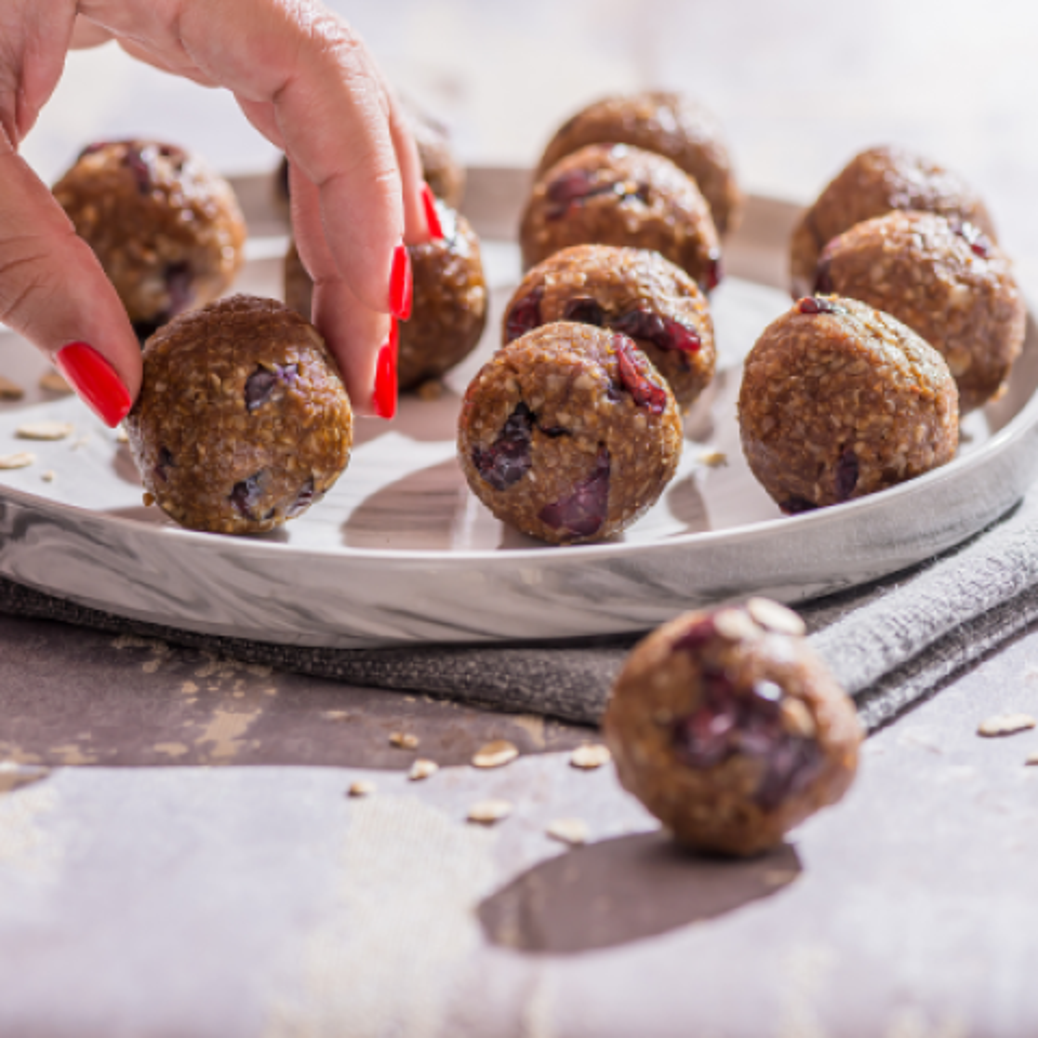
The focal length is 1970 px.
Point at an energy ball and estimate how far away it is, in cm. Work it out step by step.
Location: (732, 727)
Endpoints: (643, 641), (818, 809)
Apparent size = √((818 − 643)² + (809 − 641)²) = 243 px
Real size ≈ 3.3 cm
Depth = focal length × real size / apparent size = 1970 × 3.3 / 243 = 26.8 cm
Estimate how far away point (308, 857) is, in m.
0.276
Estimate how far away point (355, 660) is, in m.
0.315
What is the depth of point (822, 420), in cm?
32.8
